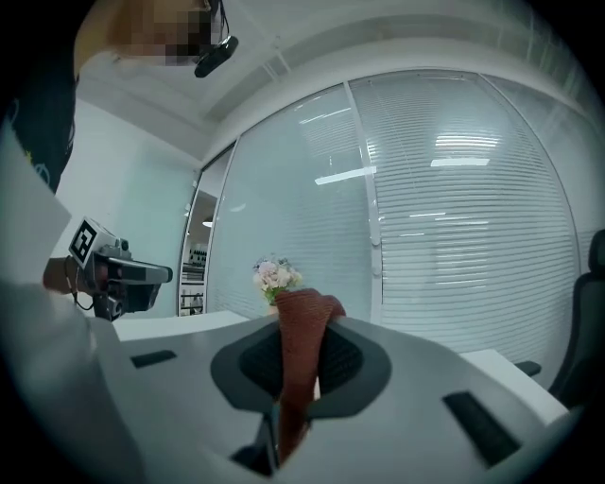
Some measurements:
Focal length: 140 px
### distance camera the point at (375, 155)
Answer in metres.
approximately 0.510 metres

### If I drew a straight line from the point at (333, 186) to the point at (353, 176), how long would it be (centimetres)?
approximately 9.4 centimetres

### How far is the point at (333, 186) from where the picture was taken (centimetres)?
approximately 58.7 centimetres

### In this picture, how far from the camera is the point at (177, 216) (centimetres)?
approximately 142.5 centimetres

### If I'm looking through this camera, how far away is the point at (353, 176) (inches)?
approximately 21.6 inches

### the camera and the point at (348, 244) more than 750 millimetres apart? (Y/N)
N

